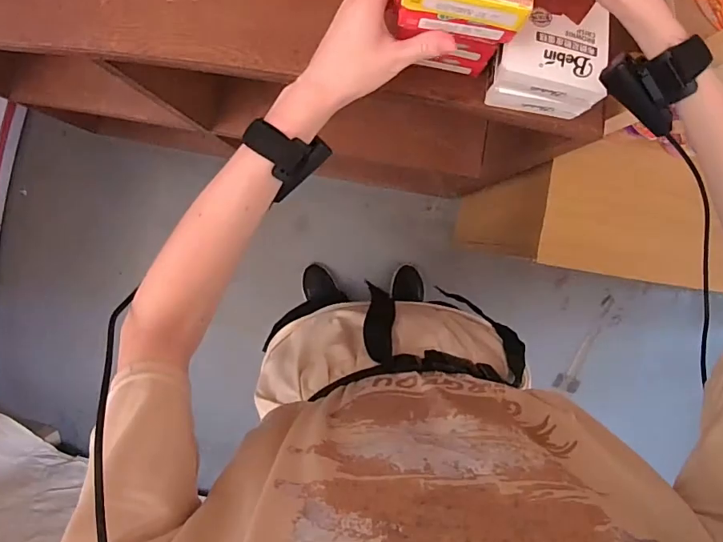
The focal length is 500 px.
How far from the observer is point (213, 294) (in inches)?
14.85

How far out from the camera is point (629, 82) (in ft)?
1.030

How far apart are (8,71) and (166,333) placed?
104.4 cm

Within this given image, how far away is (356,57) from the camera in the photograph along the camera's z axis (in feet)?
1.184

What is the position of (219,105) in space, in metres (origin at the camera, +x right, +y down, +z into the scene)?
(-0.291, -0.327, 0.931)

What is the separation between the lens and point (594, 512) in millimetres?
253

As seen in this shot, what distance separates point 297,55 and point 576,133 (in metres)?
0.309

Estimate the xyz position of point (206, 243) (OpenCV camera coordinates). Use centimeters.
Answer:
(-11.6, -1.8, 35.8)

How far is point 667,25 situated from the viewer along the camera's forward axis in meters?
0.258

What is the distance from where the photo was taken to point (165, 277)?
1.163ft

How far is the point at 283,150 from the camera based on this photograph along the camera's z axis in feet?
1.209

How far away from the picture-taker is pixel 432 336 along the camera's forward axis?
0.524 meters

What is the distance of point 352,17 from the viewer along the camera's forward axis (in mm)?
352

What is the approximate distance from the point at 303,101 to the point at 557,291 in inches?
51.62

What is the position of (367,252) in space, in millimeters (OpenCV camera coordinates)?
(18, -55, 1446)
